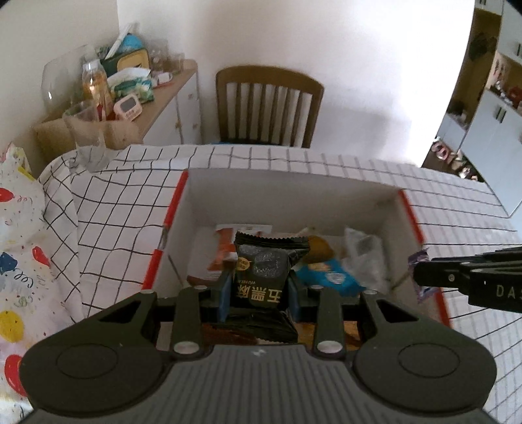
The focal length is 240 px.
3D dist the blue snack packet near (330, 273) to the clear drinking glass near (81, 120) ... 50.5 cm
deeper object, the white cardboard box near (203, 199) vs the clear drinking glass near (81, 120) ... The clear drinking glass
